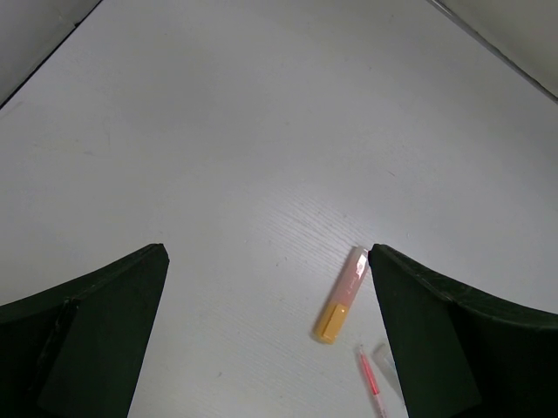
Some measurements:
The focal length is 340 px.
1. Find the distance between the spot at (x=51, y=266) and the camera. [centimetres] Round it.
About 32 cm.
2. Find the distance between the spot at (x=216, y=207) and the camera. [centimetres] Round it.
About 37 cm.
3. Find the distance between the spot at (x=106, y=64) and the camera. [centimetres] Round it.
About 37 cm.
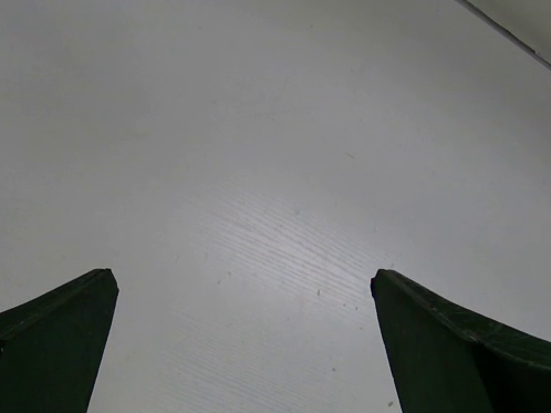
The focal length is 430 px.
4. Find the distance between the spot at (x=212, y=328) and the camera. [centimetres] Round it.
About 37 cm.
5. Find the distance between the spot at (x=85, y=156) and the camera. [centimetres] Round it.
About 36 cm.
6. Find the distance between the spot at (x=294, y=104) and the camera. [centimetres] Round it.
About 45 cm.
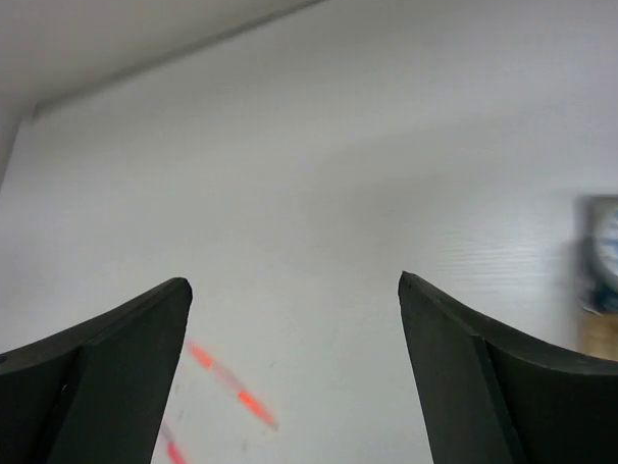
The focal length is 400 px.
7. Find the distance between the spot at (x=124, y=97) and the camera. [centimetres] Round it.
About 69 cm.
8. Find the distance between the spot at (x=523, y=272) and the camera. [centimetres] Round it.
About 33 cm.
9. Find the distance between the spot at (x=362, y=111) and the camera. [centimetres] Round it.
About 45 cm.
